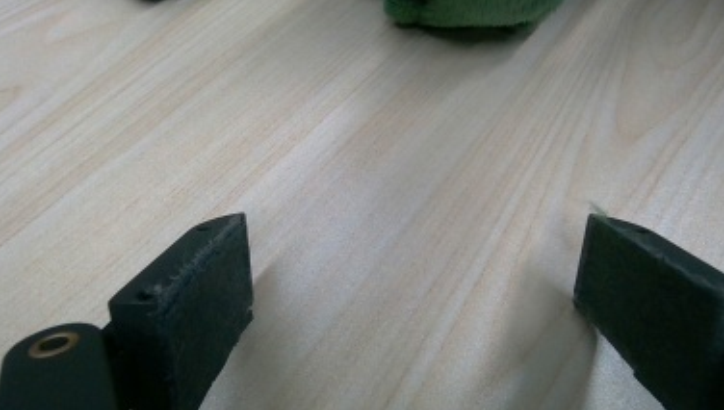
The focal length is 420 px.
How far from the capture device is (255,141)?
0.415 ft

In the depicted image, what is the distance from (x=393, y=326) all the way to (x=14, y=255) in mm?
100

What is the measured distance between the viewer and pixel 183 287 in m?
0.063

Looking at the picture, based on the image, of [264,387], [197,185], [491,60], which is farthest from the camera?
[491,60]

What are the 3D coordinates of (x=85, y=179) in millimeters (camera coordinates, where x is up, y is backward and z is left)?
(7, -122, 79)

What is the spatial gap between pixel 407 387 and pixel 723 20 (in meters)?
0.171

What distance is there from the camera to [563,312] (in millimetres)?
98

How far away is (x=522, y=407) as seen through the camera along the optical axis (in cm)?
8.8

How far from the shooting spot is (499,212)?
0.367 feet

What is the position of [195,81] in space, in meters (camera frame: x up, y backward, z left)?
(0.041, -0.139, 0.055)

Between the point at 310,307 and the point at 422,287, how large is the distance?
28 millimetres

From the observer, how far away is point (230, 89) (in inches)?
5.40

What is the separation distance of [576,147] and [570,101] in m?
0.019

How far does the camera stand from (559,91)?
133 millimetres

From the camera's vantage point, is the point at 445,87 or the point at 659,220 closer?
the point at 659,220

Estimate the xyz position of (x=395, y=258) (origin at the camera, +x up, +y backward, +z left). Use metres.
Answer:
(-0.014, -0.107, -0.009)

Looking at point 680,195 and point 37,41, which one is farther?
point 37,41

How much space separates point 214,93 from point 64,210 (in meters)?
0.055

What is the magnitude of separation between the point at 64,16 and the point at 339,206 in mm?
133

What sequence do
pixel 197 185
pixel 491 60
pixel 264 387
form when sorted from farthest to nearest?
pixel 491 60 > pixel 197 185 > pixel 264 387

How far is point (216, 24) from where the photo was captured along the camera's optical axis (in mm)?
153

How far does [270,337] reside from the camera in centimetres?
9.8

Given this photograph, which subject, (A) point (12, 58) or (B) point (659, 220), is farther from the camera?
(A) point (12, 58)
